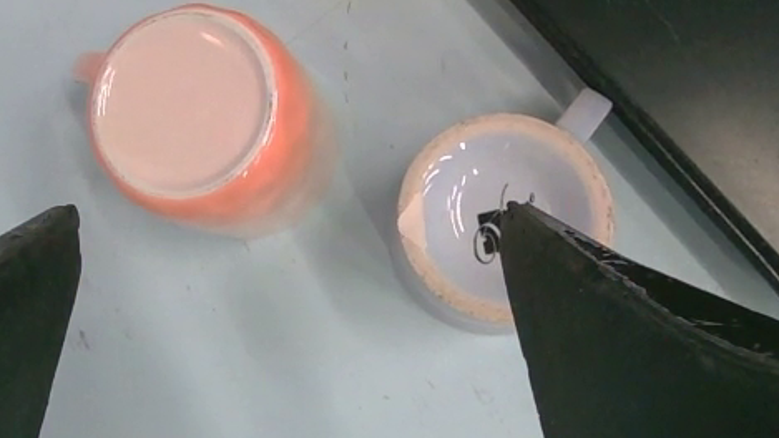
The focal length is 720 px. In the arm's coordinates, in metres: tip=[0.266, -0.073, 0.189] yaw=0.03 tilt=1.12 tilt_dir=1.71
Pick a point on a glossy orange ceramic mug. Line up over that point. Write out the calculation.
Glossy orange ceramic mug: at (211, 130)
Spot straight below the gripper: (386, 264)
Gap right in the picture ≈ -0.051 m
Gap up in the picture ≈ 0.044 m
Picture right, in the arm's axes = (cos(yaw), sin(yaw)) = (cos(0.03), sin(0.03)) = (1.000, 0.030)
Picture up, in the arm's axes = (-sin(yaw), cos(yaw)) = (-0.030, 1.000)
Move = gap right × picture right + gap up × picture up = -0.051 × (1.000, 0.030) + 0.044 × (-0.030, 1.000) = (-0.052, 0.042) m
New position = tip + move = (0.266, -0.073) + (-0.052, 0.042) = (0.214, -0.031) m
Length of the move = √((-0.052)² + 0.042²) = 0.067 m
Lined up already (within 0.02 m)? 0.067 ≥ 0.02, so no
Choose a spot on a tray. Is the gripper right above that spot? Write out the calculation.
Tray: at (769, 4)
Spot straight below the gripper: (386, 264)
Gap right in the picture ≈ 0.170 m
Gap up in the picture ≈ 0.107 m
Picture right, in the arm's axes = (cos(yaw), sin(yaw)) = (cos(0.03), sin(0.03)) = (1.000, 0.030)
Picture up, in the arm's axes = (-sin(yaw), cos(yaw)) = (-0.030, 1.000)
Move = gap right × picture right + gap up × picture up = 0.170 × (1.000, 0.030) + 0.107 × (-0.030, 1.000) = (0.167, 0.112) m
New position = tip + move = (0.266, -0.073) + (0.167, 0.112) = (0.433, 0.039) m
Length of the move = √(0.167² + 0.112²) = 0.201 m
Lined up (within 0.02 m)? 0.201 ≥ 0.02, so no
